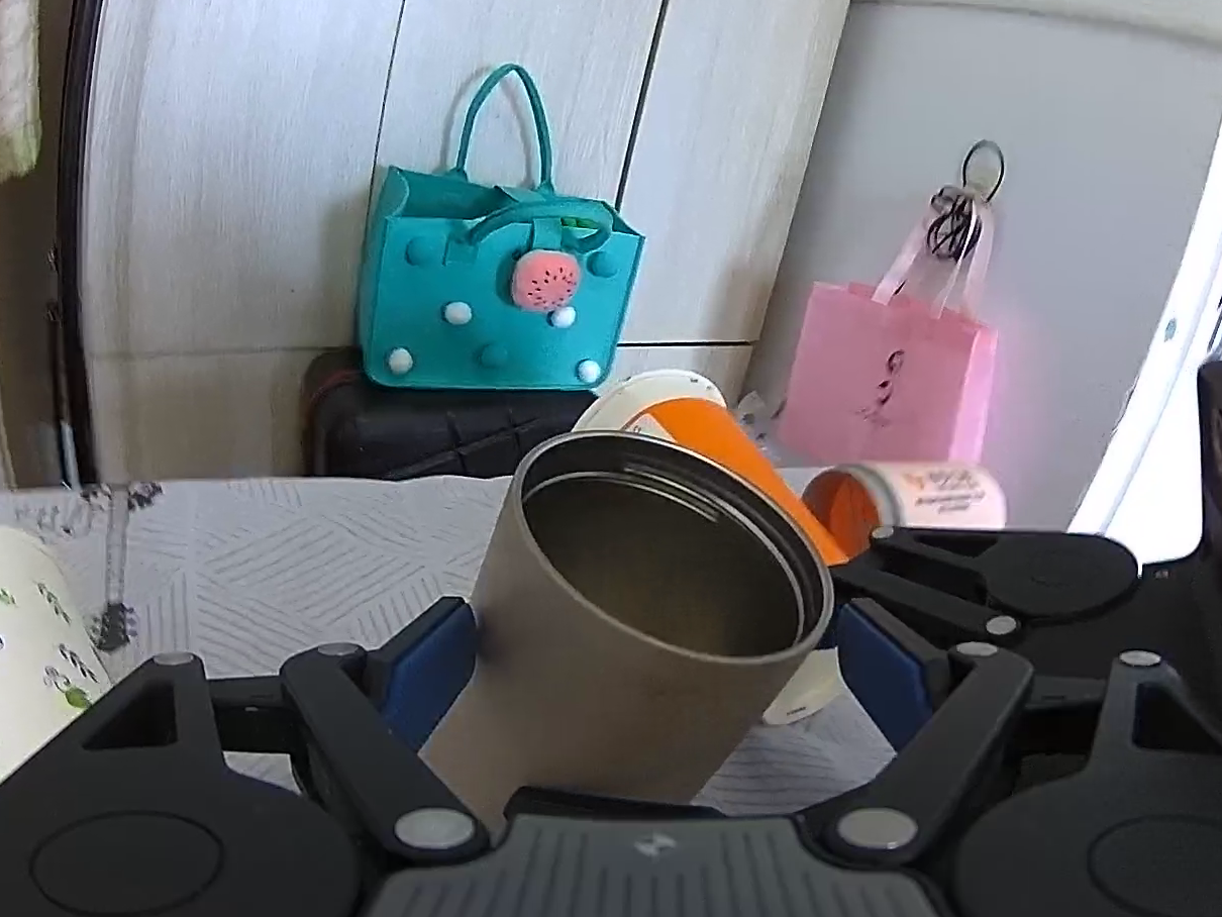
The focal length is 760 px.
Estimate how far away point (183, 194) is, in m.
0.684
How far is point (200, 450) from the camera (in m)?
0.820
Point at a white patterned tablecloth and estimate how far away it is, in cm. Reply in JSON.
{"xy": [259, 549], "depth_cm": 26.2}
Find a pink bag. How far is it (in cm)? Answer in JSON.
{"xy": [885, 388], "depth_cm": 98.4}
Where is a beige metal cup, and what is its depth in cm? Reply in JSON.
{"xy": [632, 671], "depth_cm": 12.8}
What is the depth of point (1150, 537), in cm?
89.5
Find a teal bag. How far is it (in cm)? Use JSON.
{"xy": [491, 297], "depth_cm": 75.3}
